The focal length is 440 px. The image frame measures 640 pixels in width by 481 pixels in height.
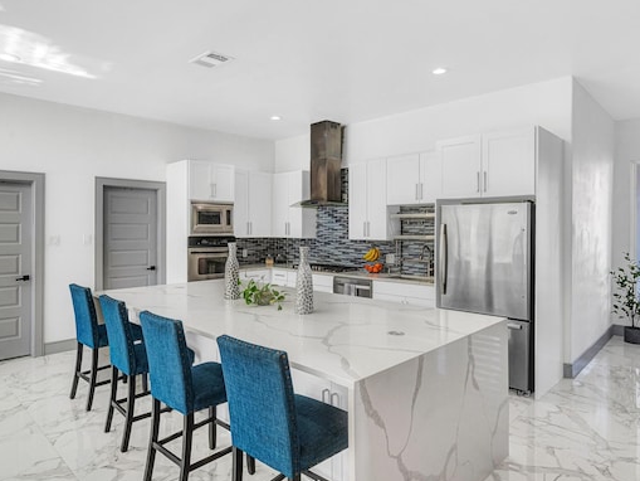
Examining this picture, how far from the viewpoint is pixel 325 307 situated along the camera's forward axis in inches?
115

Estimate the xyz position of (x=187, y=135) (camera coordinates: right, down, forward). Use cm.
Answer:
(-183, -145, 597)

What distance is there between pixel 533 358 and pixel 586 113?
2.57 metres

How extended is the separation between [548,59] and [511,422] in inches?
115

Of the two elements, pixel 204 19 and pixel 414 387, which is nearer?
pixel 414 387

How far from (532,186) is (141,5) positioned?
129 inches

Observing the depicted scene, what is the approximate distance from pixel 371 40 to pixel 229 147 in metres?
3.62

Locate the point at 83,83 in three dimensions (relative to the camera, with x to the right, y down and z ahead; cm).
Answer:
(-231, -153, 416)

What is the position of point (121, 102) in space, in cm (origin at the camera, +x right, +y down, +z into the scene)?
(-223, -154, 480)

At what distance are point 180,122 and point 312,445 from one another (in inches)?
198

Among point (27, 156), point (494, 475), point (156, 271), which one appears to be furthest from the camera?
point (156, 271)

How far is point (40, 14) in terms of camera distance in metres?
2.82

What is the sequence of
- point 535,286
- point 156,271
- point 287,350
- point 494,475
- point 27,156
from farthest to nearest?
1. point 156,271
2. point 27,156
3. point 535,286
4. point 494,475
5. point 287,350

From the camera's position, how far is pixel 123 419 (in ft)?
10.6

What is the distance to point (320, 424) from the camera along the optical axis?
6.07 feet

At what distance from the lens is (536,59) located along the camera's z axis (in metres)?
3.73

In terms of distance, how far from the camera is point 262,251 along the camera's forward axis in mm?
6973

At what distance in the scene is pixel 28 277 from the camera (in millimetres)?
4653

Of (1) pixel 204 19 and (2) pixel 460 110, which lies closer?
(1) pixel 204 19

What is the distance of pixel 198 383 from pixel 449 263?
2.66 metres

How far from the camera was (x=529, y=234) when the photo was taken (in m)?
3.74

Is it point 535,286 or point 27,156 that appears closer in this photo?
point 535,286

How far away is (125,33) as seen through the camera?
3.11 metres
